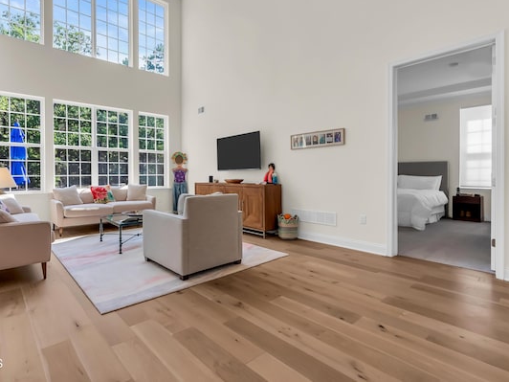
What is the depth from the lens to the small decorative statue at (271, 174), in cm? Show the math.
Opposite edges: (270, 162), (270, 183)
True size across the view ≈ 35.2 cm
Size in the image = 183 - 162 = 21 px
Focal length ≈ 290 px
Depth = focal length × true size / size in the image = 290 × 35.2 / 21 = 486.1 cm
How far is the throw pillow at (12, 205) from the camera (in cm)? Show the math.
Opposite edges: (1, 197), (24, 211)
True size across the view ≈ 37.5 cm
Size in the image = √((24 - 1)² + (211 - 197)²) = 27 px
Depth = focal length × true size / size in the image = 290 × 37.5 / 27 = 402.8 cm
